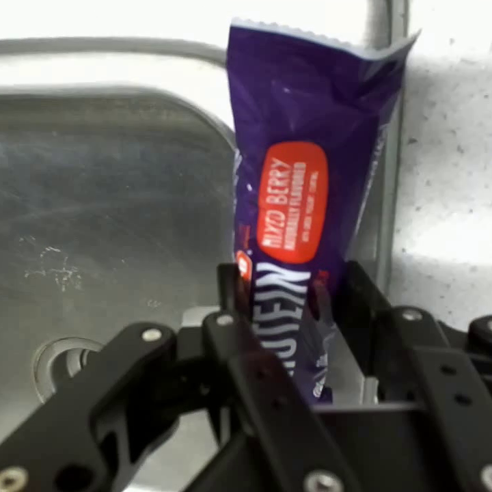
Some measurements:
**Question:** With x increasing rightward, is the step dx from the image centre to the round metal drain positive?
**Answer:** no

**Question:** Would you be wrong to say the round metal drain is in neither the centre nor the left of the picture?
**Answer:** yes

